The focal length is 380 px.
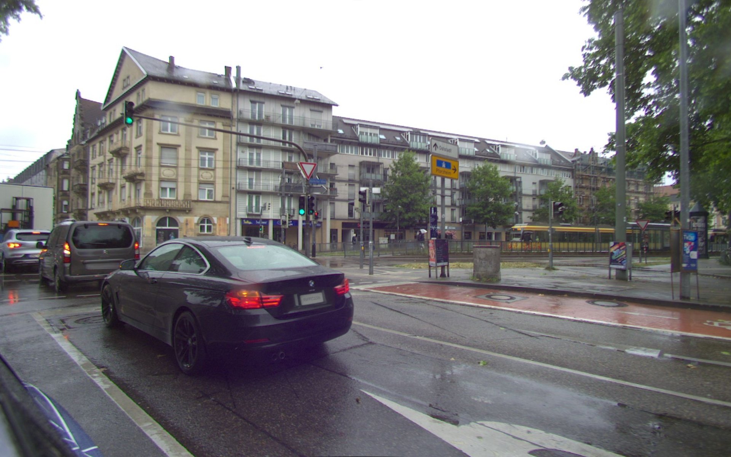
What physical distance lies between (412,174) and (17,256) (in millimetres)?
43263

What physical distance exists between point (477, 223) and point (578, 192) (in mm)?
30917

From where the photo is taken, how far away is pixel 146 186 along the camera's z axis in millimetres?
41022

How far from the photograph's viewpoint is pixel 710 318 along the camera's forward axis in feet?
23.9

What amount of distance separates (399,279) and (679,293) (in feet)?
25.3

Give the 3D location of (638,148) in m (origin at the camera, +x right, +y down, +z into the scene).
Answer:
(16.36, -4.48, 22.33)

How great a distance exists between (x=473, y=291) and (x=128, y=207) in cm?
4265

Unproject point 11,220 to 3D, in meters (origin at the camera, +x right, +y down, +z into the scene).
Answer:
(-17.18, -0.32, 18.72)

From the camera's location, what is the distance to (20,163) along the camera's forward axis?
1033 inches

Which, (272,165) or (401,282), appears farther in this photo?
(272,165)

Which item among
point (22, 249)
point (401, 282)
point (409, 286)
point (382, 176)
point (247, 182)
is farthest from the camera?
point (382, 176)

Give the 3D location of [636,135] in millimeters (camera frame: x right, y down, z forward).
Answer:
(17134, -5510, 23576)

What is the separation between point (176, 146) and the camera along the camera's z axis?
42.4 metres

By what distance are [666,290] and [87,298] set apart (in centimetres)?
1463

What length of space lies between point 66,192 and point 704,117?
80018 mm

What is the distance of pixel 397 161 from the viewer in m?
59.0

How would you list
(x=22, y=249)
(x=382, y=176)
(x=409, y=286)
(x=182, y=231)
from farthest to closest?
(x=382, y=176) → (x=182, y=231) → (x=22, y=249) → (x=409, y=286)

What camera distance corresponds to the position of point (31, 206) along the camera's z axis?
1941 centimetres

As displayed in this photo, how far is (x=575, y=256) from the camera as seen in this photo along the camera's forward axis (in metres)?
36.7

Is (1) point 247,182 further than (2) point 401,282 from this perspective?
Yes

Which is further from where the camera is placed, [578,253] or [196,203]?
[196,203]

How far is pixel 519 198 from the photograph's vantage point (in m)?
69.2

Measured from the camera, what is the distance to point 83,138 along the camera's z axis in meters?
59.0
